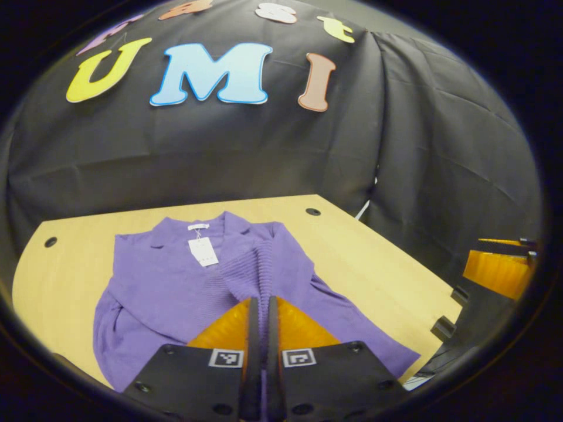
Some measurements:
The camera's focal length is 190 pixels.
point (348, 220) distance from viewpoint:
600 millimeters
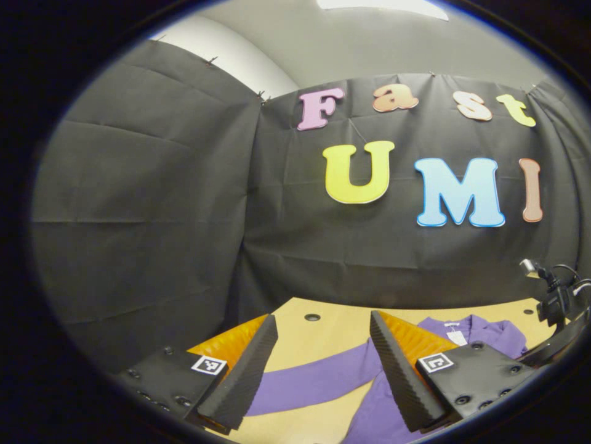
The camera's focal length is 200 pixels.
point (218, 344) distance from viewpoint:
93 millimeters
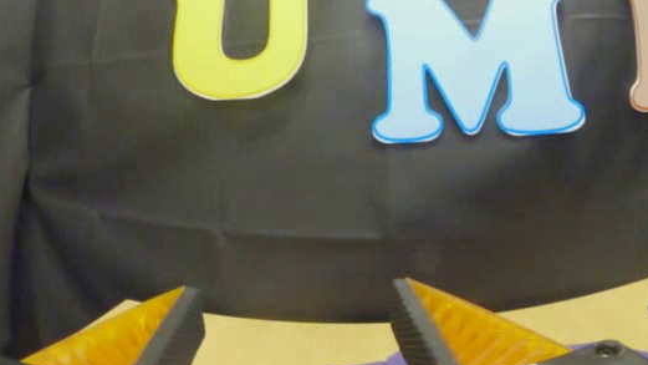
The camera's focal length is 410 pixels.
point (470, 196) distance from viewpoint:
663 millimeters
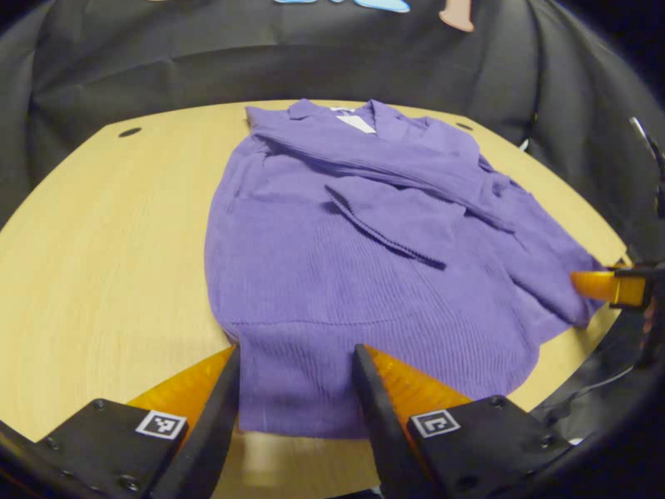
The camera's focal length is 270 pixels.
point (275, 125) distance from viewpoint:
361 millimeters
